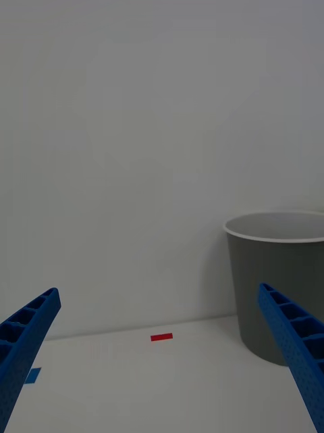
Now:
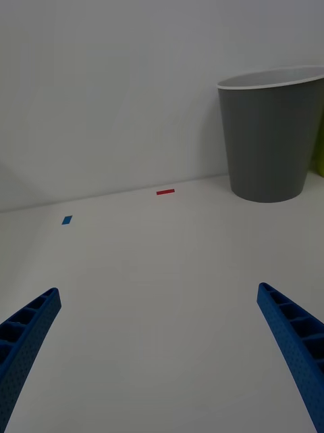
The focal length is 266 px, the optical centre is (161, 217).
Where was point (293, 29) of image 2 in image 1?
[293, 178]
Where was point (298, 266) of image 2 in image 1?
out of view
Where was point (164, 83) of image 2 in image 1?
[166, 219]
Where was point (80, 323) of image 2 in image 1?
out of view
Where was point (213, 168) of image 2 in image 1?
[217, 308]
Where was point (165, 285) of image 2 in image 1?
out of view
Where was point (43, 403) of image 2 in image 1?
out of view
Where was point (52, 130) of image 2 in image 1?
[37, 260]
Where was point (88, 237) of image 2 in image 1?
[58, 414]
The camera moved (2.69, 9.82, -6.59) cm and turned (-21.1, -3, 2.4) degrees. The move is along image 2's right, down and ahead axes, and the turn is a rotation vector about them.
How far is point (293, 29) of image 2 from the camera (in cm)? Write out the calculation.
Same point in image 1: (293, 178)
Lens distortion: small
With the camera's turn undone = (293, 178) rotated by (21.1, 3, -2.4) degrees = (327, 56)
Disparity in x = 327 − 293 = 34 px
Pixels from centre = 327 − 161 = 166 px
Depth = (focal length × move right − pixels from centre × move ahead) ÷ disparity = (266 × 2.69 − 166 × (-6.59)) ÷ 34 = (715.54 − (-1093.94)) ÷ 34 = 1809.48 ÷ 34 = 53.2 cm
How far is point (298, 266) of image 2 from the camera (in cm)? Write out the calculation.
Same point in image 1: out of view, so can't triangulate
Depth ≈ 39.0 cm
